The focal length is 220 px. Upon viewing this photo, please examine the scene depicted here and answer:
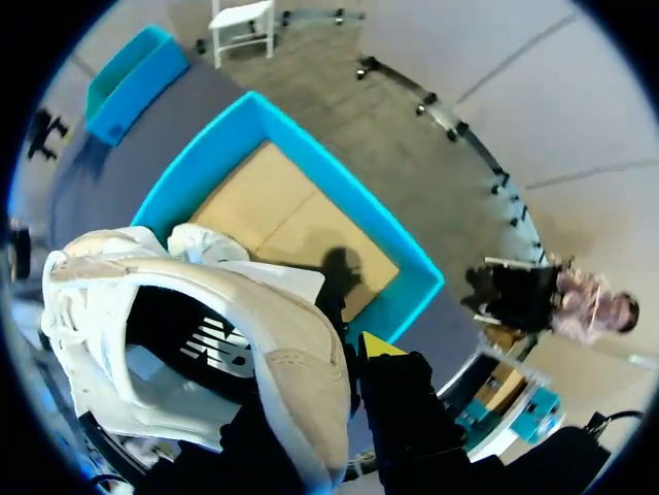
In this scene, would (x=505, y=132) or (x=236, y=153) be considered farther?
(x=505, y=132)

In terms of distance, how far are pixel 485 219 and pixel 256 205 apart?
1549 millimetres

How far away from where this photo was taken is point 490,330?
1281 mm

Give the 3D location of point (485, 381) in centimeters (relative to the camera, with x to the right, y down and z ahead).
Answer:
(86.7, 78.1, 95.2)

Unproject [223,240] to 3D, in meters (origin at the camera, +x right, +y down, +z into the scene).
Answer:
(-0.189, -0.020, 0.303)

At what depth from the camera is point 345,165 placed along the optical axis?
1182 millimetres

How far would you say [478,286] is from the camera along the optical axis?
1339 millimetres

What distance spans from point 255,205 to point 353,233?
0.18 meters

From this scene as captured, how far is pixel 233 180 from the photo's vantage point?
1.126ft

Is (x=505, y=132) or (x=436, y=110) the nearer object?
(x=505, y=132)

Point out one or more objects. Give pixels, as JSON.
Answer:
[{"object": "shoe", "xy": [195, 299]}]

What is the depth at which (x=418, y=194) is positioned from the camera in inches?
49.08

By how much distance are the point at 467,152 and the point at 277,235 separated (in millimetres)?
1579

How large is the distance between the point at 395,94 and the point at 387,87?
0.08 metres

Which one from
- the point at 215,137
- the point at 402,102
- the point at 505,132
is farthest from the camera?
the point at 402,102

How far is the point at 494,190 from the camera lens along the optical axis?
131.6 cm

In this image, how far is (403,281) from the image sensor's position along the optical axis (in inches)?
13.86

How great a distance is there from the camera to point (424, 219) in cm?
125.8
